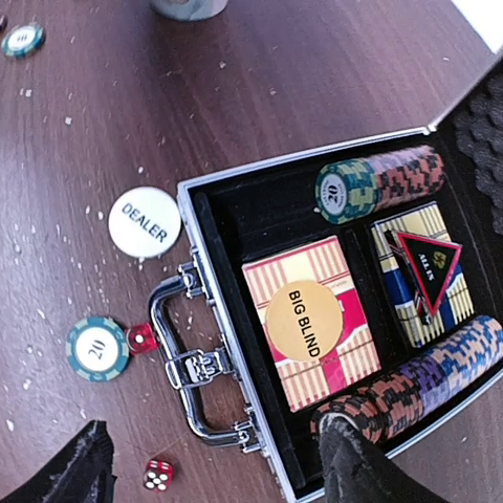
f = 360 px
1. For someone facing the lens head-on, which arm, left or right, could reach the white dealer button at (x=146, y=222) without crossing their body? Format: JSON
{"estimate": "right"}
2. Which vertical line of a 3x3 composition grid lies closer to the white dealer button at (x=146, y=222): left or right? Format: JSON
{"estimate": "left"}
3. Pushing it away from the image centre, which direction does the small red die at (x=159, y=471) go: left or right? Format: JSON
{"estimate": "left"}
